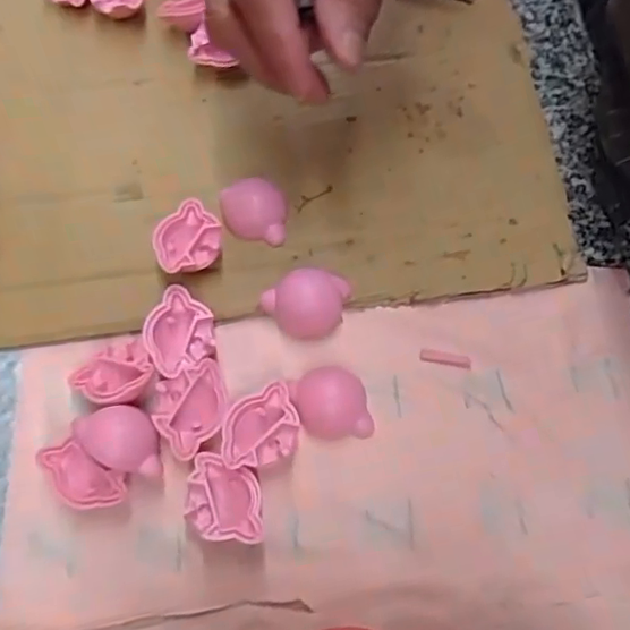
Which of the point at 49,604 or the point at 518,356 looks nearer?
the point at 49,604

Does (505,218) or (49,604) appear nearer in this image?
(49,604)

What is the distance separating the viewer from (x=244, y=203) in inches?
11.14

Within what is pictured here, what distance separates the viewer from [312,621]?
0.748 feet

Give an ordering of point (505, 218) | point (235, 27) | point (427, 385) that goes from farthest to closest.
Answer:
point (505, 218) → point (427, 385) → point (235, 27)

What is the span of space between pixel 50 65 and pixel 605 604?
34.8 centimetres

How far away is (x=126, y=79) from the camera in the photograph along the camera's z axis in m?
0.321

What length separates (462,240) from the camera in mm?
285

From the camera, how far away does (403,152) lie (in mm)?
303

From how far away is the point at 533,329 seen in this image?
270 mm

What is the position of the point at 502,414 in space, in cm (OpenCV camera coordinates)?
(7.5, 4.0, 25.6)

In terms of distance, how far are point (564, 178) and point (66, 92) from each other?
0.818ft

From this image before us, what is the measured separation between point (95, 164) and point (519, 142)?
20.4cm

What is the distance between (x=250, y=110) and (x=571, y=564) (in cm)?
24.3

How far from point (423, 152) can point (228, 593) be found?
210 millimetres

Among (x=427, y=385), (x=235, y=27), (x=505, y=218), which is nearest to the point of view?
(x=235, y=27)

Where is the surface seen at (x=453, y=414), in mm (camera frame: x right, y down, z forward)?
(56, 40, 258)

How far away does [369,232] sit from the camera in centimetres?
28.5

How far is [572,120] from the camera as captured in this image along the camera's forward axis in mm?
316

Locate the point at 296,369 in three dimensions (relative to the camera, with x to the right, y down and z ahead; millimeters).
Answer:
(-8, 23, 268)

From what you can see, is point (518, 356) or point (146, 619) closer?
point (146, 619)

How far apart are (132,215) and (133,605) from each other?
0.162m

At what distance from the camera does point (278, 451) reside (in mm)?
242
